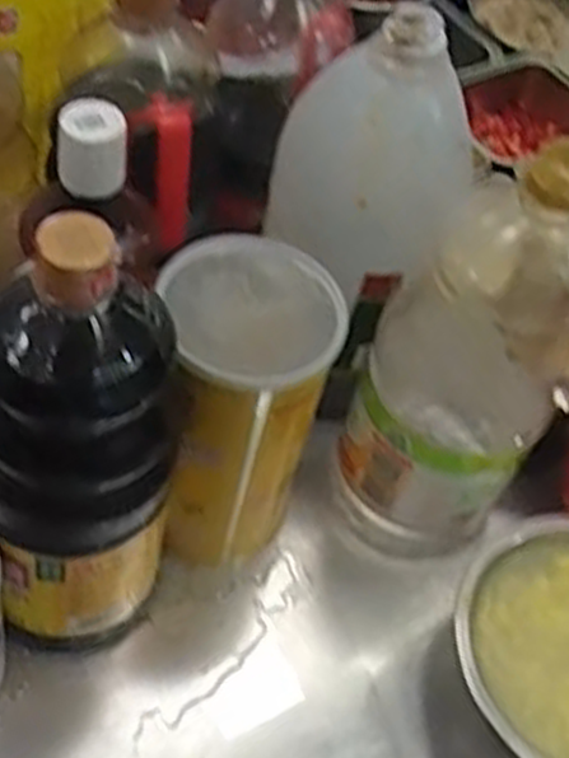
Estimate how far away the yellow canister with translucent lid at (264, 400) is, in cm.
60.6
